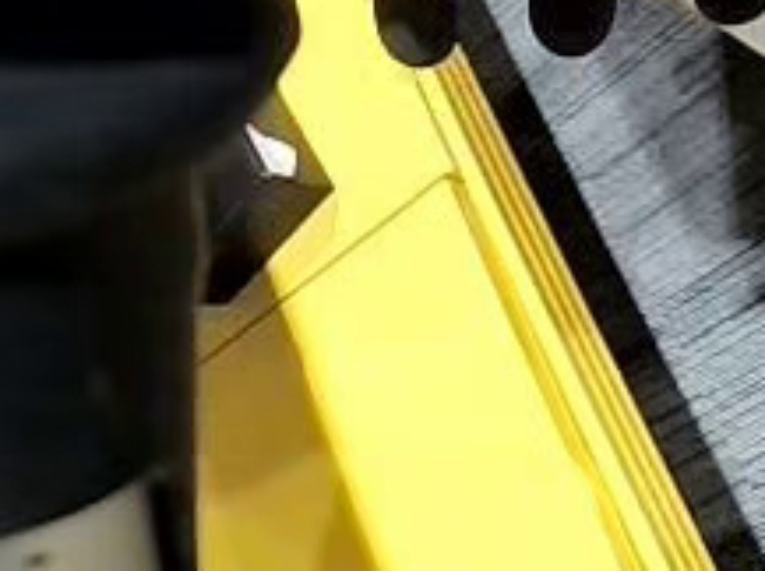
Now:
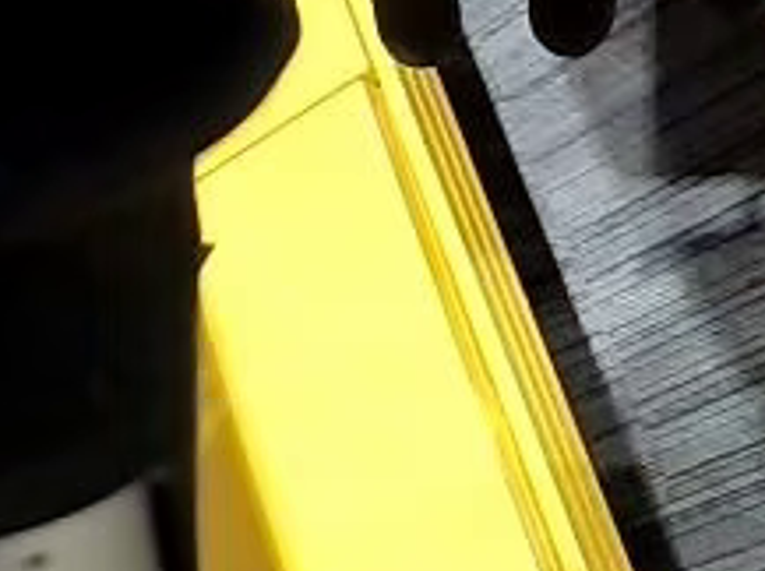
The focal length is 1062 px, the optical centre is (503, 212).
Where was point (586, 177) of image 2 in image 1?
[672, 246]
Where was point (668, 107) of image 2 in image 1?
[746, 172]
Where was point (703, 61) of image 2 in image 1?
out of view
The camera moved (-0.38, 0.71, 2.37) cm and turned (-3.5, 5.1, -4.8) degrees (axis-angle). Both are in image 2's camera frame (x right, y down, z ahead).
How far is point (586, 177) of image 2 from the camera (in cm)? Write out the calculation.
Match in image 1: (672, 246)
Lens distortion: small
Corrected for the turn = (672, 246) rotated by (3.5, -5.1, 4.8) degrees = (576, 191)
Shift in y = 191 - 177 = 14 px
Pixels from centre = 191 - 212 = -21 px
Depth = (focal length * move down - pixels from centre * move ahead) / shift = (1062 * 0.71 - (-21) * 2.37) / 14 = (754.02 - (-49.77)) / 14 = 803.79 / 14 = 57.4 cm
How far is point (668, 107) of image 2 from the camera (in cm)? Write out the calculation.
Match in image 1: (746, 172)
Lens distortion: small
Corrected for the turn = (746, 172) rotated by (3.5, -5.1, 4.8) degrees = (654, 124)
Shift in y = 124 - 107 = 17 px
Pixels from centre = 124 - 212 = -88 px
Depth = (focal length * move down - pixels from centre * move ahead) / shift = (1062 * 0.71 - (-88) * 2.37) / 17 = (754.02 - (-208.56)) / 17 = 962.58 / 17 = 56.6 cm
